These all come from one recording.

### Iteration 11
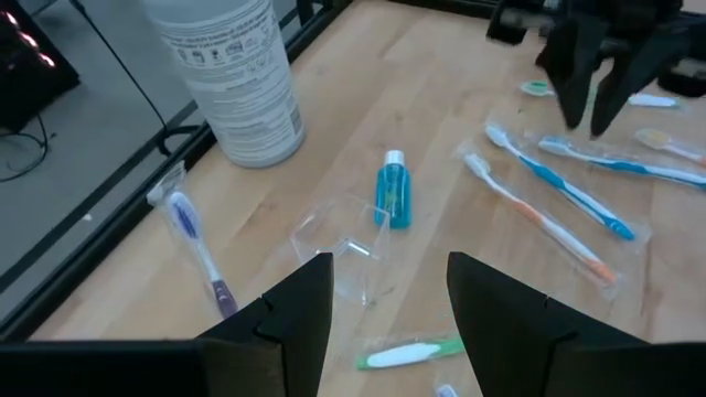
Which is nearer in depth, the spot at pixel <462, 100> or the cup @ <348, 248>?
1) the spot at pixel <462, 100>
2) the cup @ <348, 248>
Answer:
2) the cup @ <348, 248>
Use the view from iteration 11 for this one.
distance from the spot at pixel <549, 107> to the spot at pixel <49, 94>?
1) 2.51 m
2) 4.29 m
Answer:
1) 2.51 m

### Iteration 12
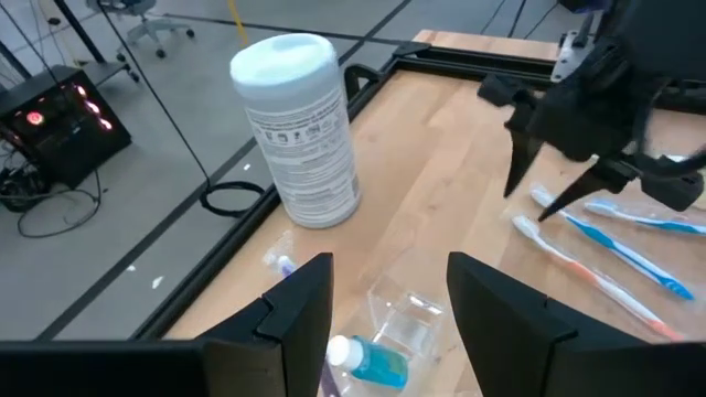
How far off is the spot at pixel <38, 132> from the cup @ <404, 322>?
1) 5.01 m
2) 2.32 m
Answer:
2) 2.32 m
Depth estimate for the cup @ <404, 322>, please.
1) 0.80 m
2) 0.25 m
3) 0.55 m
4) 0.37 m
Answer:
4) 0.37 m

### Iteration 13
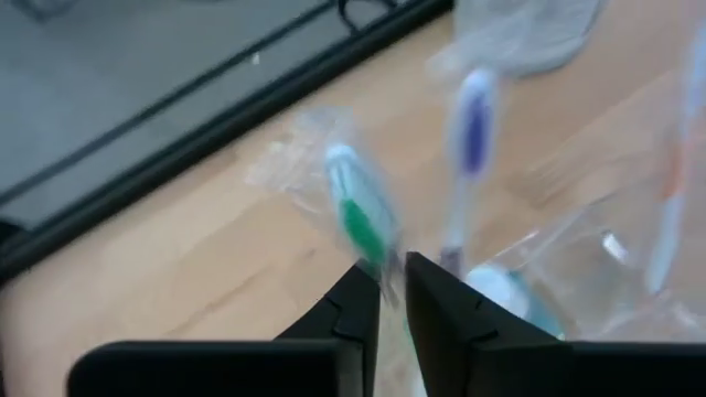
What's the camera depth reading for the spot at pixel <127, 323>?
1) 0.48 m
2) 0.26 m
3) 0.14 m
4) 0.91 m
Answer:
2) 0.26 m
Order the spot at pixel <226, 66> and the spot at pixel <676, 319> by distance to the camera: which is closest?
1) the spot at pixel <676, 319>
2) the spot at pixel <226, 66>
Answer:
1) the spot at pixel <676, 319>
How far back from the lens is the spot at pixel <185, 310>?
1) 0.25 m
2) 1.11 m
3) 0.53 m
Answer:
1) 0.25 m
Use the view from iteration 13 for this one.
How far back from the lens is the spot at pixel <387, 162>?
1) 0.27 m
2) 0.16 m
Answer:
1) 0.27 m

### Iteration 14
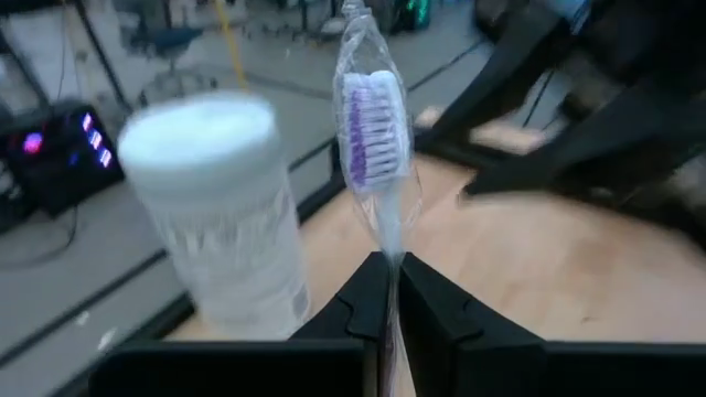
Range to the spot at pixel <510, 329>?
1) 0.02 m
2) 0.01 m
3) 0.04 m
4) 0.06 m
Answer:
4) 0.06 m
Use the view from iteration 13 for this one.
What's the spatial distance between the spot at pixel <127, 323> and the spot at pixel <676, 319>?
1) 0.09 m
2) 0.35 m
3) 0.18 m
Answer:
2) 0.35 m
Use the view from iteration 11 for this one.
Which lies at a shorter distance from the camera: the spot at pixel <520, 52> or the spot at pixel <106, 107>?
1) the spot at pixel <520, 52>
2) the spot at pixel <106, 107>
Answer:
1) the spot at pixel <520, 52>

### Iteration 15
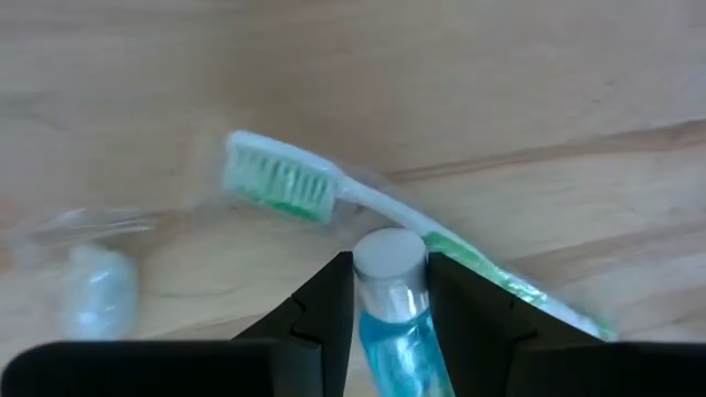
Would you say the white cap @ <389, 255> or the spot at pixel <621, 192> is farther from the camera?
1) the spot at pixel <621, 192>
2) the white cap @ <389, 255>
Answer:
1) the spot at pixel <621, 192>
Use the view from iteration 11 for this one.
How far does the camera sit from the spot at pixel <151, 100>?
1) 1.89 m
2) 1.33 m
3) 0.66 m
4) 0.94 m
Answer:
1) 1.89 m
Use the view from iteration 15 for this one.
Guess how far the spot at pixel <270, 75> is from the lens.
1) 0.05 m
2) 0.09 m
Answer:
2) 0.09 m
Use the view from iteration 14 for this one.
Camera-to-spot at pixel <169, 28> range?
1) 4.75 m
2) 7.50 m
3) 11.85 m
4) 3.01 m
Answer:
4) 3.01 m
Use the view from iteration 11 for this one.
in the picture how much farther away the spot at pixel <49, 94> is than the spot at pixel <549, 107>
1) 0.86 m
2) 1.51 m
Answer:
2) 1.51 m
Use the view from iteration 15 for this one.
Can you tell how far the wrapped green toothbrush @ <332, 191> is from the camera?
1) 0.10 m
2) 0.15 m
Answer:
1) 0.10 m
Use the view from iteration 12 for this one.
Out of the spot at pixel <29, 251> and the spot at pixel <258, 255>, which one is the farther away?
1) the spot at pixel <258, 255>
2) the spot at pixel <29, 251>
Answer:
2) the spot at pixel <29, 251>
